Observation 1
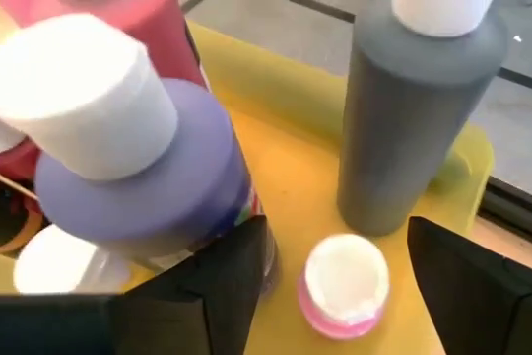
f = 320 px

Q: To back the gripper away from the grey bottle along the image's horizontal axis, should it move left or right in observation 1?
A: left
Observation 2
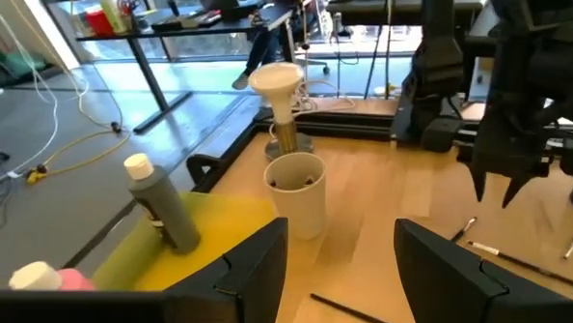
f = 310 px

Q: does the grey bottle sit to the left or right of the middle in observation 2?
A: left
